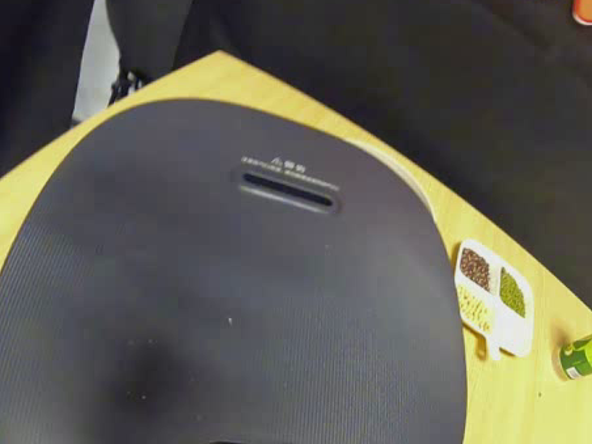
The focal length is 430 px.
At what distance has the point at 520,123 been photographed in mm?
538

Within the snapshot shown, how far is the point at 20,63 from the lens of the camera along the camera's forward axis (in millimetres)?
689

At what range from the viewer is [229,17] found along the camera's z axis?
0.71 meters

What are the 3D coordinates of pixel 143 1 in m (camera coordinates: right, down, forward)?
(-0.316, -0.566, 0.758)

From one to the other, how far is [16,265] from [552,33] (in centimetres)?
60.8

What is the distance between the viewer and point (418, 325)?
0.17 m

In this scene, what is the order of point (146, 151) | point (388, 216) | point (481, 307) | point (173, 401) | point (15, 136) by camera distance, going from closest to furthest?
point (173, 401)
point (146, 151)
point (388, 216)
point (481, 307)
point (15, 136)

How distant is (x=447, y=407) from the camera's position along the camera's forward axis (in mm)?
152

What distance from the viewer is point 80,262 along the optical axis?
11.9 cm

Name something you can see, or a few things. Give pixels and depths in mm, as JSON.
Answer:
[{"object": "dark rice cooker", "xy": [223, 299], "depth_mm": 135}]

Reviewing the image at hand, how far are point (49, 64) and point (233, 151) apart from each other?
35.16 inches

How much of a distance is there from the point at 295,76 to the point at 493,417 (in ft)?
2.13

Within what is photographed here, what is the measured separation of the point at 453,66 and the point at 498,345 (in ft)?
1.41

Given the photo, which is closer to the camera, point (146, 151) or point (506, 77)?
point (146, 151)

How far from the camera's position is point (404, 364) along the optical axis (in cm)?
15.4

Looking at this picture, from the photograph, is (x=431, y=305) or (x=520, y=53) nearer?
(x=431, y=305)

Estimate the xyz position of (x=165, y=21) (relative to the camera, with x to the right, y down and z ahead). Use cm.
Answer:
(-27.8, -52.6, 81.2)

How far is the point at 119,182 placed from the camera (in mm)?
148
